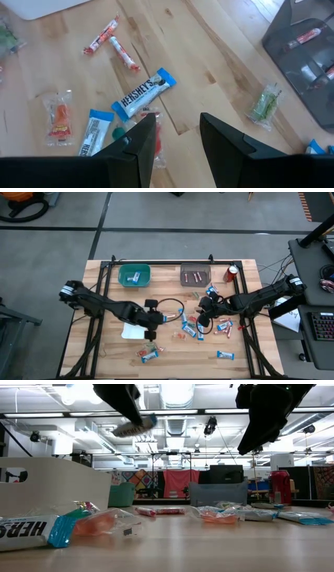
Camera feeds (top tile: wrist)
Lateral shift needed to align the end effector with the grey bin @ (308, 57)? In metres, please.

Maybe 0.165 meters right.

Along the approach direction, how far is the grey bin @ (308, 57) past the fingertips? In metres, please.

Around 0.115 meters to go.

